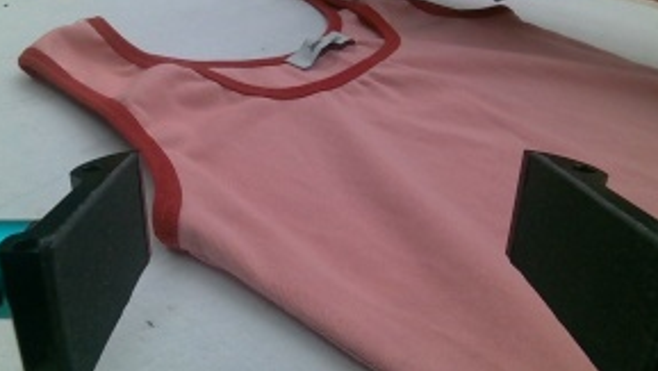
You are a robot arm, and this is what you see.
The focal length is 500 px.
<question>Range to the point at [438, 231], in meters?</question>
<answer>~0.191 m</answer>
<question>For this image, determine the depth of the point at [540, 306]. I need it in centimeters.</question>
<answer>~17.0 cm</answer>
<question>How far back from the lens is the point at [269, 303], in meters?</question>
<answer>~0.154 m</answer>
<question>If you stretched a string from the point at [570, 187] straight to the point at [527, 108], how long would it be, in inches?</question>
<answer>~8.0 in</answer>
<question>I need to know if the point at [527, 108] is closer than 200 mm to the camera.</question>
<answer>no</answer>
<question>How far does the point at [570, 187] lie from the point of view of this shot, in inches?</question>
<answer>~3.6 in</answer>
